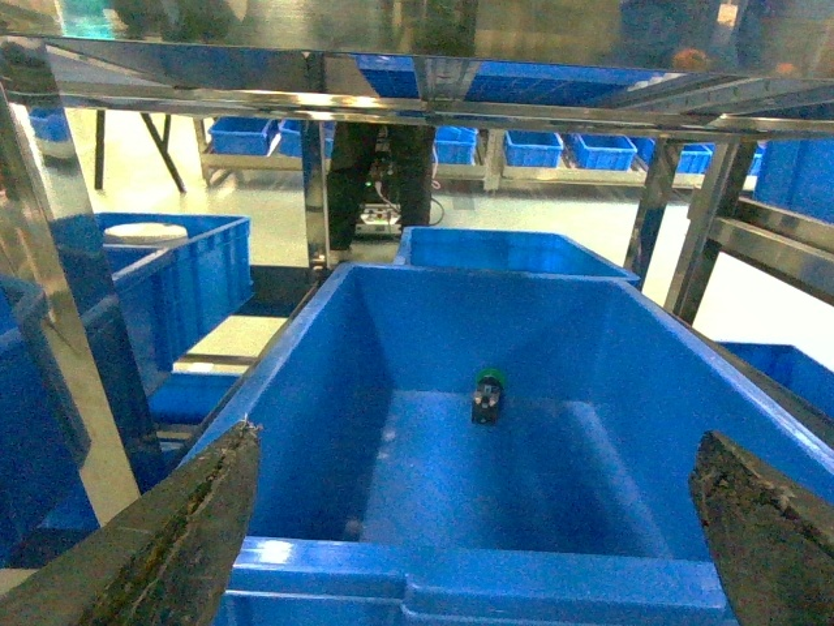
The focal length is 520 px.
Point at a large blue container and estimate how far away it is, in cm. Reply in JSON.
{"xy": [400, 514], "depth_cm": 48.5}
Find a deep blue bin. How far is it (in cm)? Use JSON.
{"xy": [514, 251], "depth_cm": 107.5}
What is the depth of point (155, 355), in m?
0.656
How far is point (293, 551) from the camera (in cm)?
20.9
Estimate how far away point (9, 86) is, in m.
0.241
